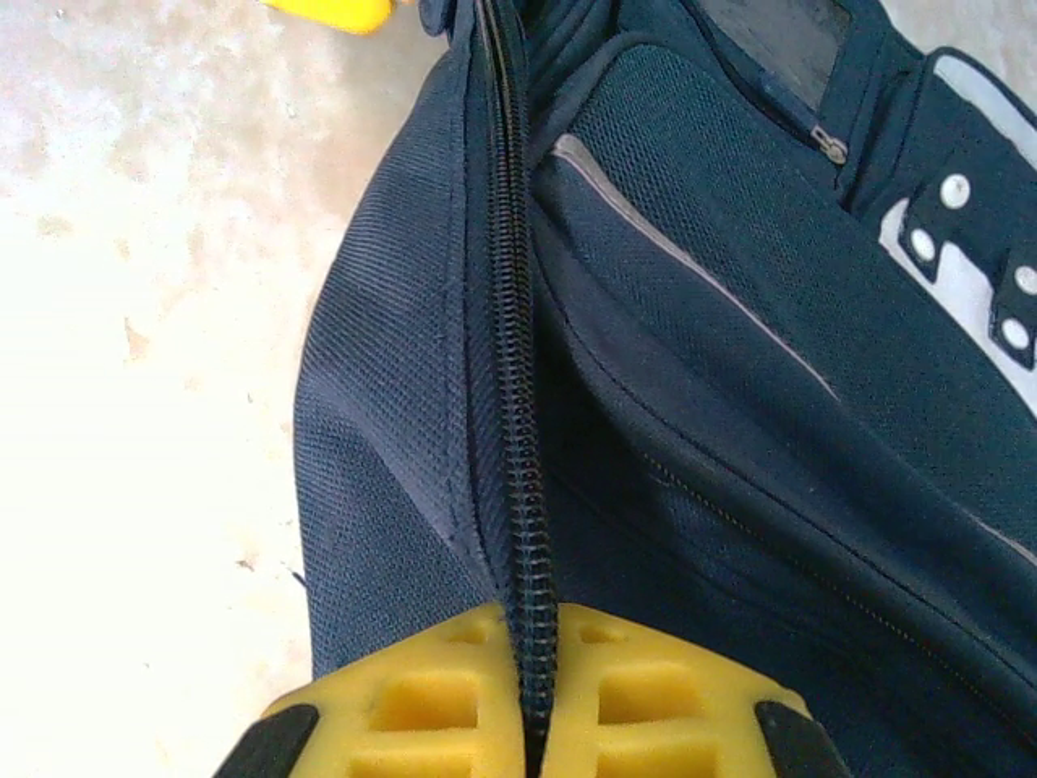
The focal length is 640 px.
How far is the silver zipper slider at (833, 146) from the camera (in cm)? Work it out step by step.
Real span ≈ 2.0 cm
Edges: (813, 127), (847, 160)
Span in the image = √((847 - 813)² + (160 - 127)²) = 47 px
Depth = focal length × real span / span in the image = 640 × 2.0 / 47 = 27.2 cm
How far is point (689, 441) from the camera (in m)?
0.169
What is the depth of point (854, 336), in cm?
20.8
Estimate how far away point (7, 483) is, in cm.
25.3
